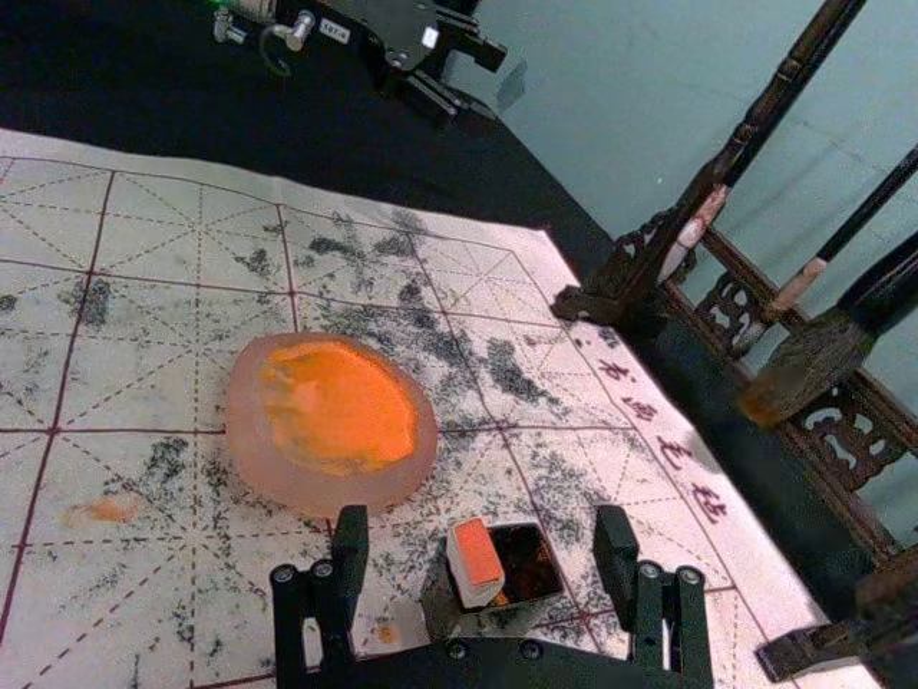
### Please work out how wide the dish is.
0.092 meters

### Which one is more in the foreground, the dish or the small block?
the small block

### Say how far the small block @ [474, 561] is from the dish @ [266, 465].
0.104 meters

